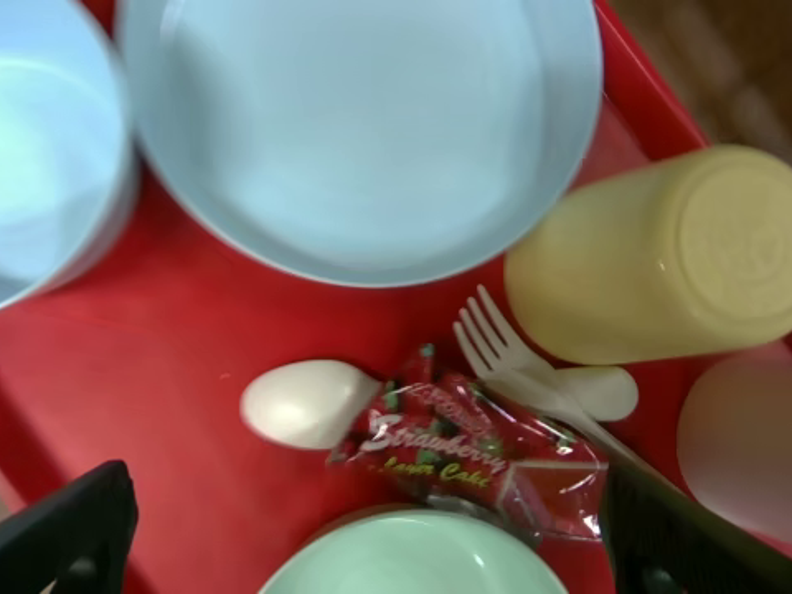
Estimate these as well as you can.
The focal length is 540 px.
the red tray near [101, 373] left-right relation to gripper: left
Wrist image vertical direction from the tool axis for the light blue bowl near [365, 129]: up
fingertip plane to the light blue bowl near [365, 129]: 6in
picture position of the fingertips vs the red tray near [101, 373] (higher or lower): lower
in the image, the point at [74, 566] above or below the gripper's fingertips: below
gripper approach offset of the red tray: 4in
